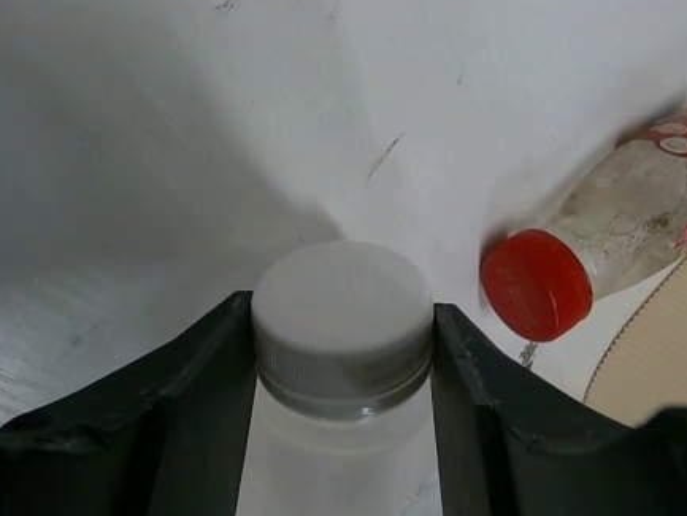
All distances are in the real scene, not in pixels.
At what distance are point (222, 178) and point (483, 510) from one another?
100 millimetres

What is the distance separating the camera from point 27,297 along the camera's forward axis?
0.134 meters

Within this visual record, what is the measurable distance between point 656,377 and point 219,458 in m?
0.320

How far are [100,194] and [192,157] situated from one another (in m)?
0.022

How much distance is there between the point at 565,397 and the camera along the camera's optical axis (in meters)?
0.087

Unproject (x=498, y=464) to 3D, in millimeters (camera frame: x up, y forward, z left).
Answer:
(-23, 68, -17)

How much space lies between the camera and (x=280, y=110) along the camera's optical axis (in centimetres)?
15.1

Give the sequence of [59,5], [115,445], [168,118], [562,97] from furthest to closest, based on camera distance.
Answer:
[562,97] > [168,118] > [59,5] > [115,445]

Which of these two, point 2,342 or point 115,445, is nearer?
point 115,445

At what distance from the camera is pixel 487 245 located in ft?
0.773

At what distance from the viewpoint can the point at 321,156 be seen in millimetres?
166

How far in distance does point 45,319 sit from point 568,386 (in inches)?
11.89

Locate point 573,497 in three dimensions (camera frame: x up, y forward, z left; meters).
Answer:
(-0.019, 0.048, -0.018)

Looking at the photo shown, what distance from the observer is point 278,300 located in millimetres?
135

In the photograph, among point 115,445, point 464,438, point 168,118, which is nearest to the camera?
point 115,445

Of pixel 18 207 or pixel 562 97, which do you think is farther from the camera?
pixel 562 97

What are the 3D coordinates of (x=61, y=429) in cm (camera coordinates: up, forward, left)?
(-1.9, 7.1, 3.2)

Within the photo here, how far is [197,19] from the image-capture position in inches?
5.07

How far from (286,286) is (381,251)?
0.025 meters

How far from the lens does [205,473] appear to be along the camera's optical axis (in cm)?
10.2

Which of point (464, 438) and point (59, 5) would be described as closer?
point (464, 438)

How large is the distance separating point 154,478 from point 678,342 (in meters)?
0.357

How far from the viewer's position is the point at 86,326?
14.6 cm
